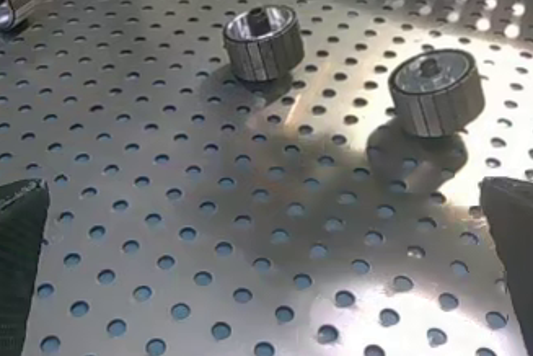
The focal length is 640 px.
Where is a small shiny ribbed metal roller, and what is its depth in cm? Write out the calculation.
Location: (439, 90)
Opposite edges: (395, 104), (480, 83)
Span in the image = sqrt((480 - 395)^2 + (104 - 83)^2) = 88 px
True span ≈ 3.3 cm
Depth = focal length * true span / span in the image = 640 * 3.3 / 88 = 24.0 cm
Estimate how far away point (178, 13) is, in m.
0.354
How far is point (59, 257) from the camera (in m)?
0.227
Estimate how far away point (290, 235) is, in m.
0.229
